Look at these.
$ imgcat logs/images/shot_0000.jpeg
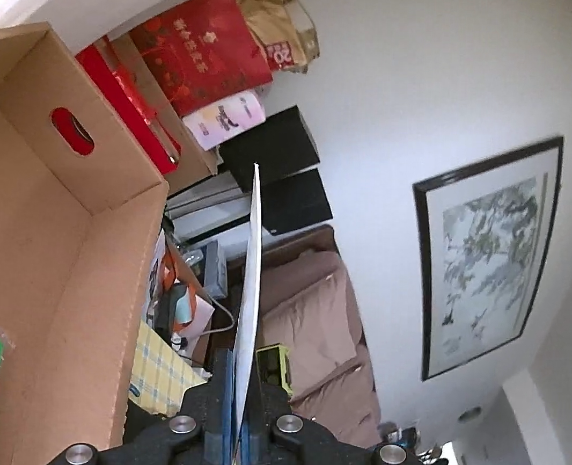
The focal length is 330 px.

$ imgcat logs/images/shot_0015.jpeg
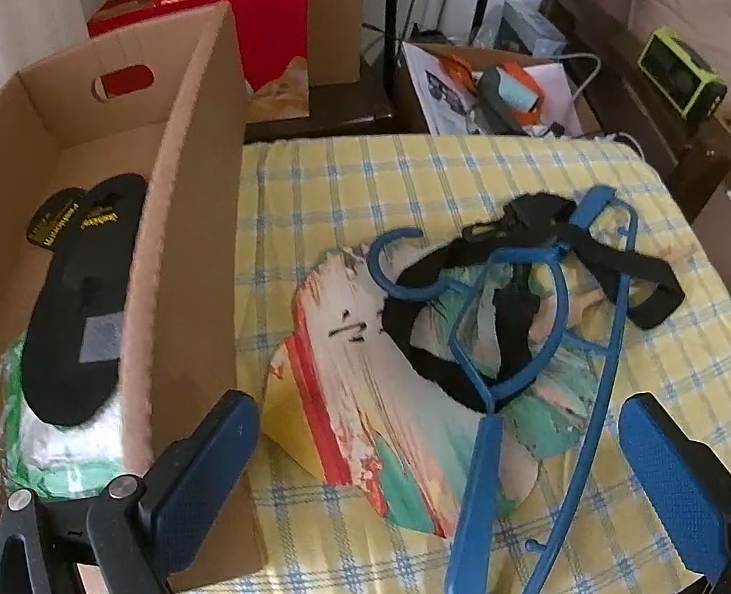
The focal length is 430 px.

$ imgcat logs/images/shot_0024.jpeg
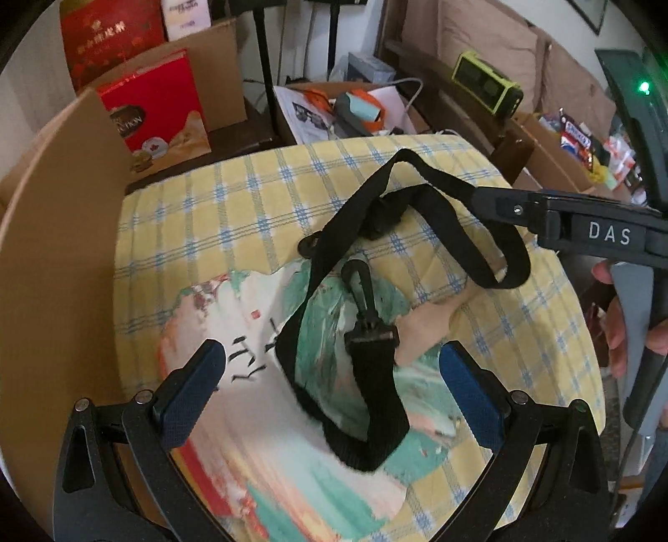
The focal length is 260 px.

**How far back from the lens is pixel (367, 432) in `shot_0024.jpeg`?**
Approximately 0.113 m

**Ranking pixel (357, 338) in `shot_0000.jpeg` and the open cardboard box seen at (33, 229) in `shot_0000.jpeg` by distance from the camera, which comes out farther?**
Pixel (357, 338) in `shot_0000.jpeg`

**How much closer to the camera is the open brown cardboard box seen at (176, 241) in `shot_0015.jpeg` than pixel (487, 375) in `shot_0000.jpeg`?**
2.207 m

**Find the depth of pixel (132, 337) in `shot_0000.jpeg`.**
Approximately 0.192 m

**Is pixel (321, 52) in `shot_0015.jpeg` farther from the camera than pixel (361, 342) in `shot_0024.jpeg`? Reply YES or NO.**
YES

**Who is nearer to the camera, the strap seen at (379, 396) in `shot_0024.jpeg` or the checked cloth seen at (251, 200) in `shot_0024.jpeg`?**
The strap

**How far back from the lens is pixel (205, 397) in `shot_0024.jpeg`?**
Approximately 0.080 m

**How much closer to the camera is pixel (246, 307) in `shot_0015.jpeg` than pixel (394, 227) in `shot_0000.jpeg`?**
1.087 m

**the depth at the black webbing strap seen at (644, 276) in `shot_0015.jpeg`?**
Approximately 0.266 m

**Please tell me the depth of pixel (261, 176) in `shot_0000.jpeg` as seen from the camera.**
Approximately 0.842 m

